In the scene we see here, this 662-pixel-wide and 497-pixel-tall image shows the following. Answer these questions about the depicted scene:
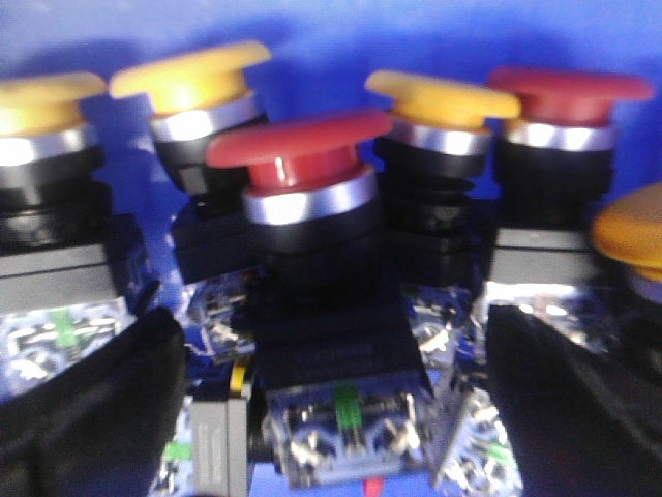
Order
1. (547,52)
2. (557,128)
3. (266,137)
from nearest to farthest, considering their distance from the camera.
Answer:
(266,137), (557,128), (547,52)

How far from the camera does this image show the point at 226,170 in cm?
11.0

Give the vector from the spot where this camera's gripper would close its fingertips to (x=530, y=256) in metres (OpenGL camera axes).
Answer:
(0.047, 0.026, -0.004)

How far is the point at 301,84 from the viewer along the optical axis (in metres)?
0.150

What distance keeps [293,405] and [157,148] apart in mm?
60

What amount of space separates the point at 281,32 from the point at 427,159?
0.215 feet

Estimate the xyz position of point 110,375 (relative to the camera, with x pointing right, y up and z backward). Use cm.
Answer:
(-3.5, -2.4, -8.2)

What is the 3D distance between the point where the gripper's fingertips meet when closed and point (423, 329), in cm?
2.6

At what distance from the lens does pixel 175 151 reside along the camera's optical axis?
0.107 meters

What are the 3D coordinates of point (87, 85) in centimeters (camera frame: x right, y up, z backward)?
(-5.4, 3.2, -11.4)

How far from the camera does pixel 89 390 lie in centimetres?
7.8

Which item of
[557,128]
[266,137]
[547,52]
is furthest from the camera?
[547,52]

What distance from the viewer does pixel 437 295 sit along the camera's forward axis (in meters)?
0.125

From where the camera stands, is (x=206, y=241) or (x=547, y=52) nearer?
(x=206, y=241)

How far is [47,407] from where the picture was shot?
0.238ft

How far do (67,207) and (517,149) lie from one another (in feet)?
0.332

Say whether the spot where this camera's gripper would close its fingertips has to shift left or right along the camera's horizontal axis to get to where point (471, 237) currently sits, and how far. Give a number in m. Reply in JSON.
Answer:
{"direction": "right", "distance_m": 0.034}

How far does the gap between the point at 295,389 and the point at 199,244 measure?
4.0 centimetres

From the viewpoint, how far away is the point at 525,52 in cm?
14.8

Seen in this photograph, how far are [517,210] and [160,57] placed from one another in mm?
108

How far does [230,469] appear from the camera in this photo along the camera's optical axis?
122 mm

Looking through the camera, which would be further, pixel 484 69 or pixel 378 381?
pixel 484 69

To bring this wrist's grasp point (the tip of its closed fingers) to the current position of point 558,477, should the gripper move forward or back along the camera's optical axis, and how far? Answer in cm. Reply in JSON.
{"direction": "back", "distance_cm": 3.7}

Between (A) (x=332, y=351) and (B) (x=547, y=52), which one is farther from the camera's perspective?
(B) (x=547, y=52)

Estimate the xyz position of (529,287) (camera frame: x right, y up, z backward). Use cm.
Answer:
(4.7, -1.4, -12.1)

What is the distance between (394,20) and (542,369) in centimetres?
10.5

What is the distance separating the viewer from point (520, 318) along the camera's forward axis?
104mm
